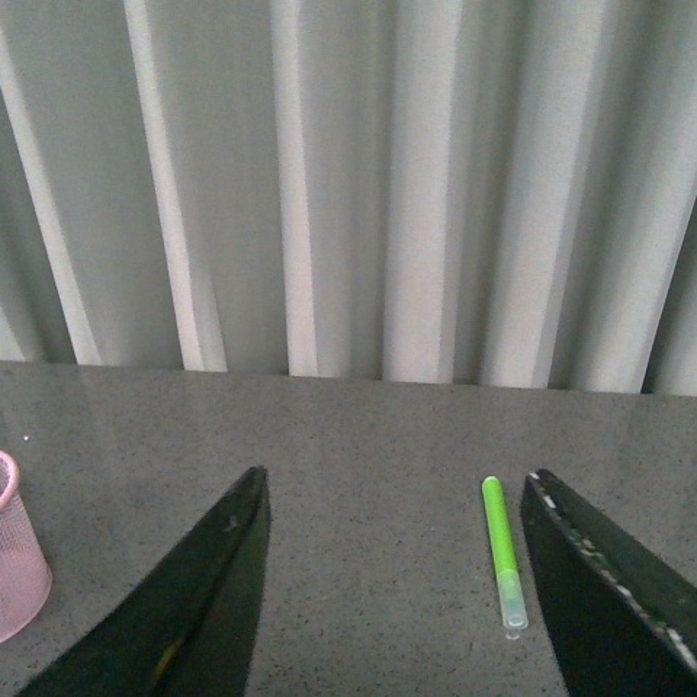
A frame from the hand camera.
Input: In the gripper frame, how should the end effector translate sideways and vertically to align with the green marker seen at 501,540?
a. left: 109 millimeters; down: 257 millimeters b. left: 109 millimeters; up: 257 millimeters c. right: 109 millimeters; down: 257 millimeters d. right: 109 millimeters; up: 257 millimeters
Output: c.
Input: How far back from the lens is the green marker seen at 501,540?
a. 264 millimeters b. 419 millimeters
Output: b.
